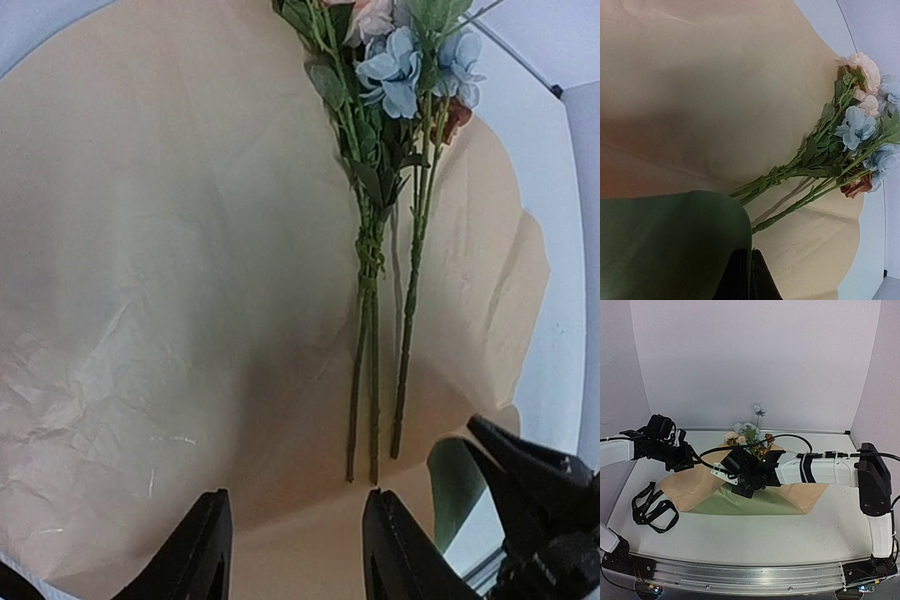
[INFO] measured fingertip distance to the creased tan paper at 139,250: 0.170 meters
[INFO] the flowers at 370,248 lateral side vs the fingertips: right
[INFO] the flowers at 370,248 ahead of fingertips along the gripper's pointing direction: 0.230 meters
